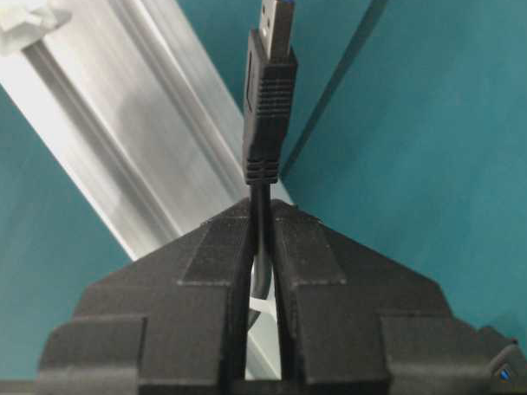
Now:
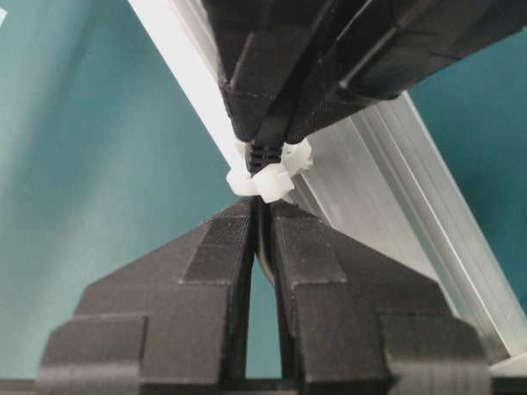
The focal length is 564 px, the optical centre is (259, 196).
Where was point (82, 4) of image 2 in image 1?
out of view
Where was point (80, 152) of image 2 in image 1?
out of view
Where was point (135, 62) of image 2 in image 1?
out of view
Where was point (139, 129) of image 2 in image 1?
out of view
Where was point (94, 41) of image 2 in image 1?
out of view
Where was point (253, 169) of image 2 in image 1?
moved
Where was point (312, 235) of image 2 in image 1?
on the gripper
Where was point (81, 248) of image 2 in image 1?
out of view
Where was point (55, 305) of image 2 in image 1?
out of view
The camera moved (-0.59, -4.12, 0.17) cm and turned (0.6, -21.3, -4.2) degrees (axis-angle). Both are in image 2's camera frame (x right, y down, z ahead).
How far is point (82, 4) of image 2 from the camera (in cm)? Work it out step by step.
Same point in image 1: out of view, so can't triangulate
Depth ~ 20.0 cm
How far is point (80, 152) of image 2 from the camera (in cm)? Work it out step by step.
Same point in image 1: out of view, so can't triangulate
Depth ~ 21.4 cm
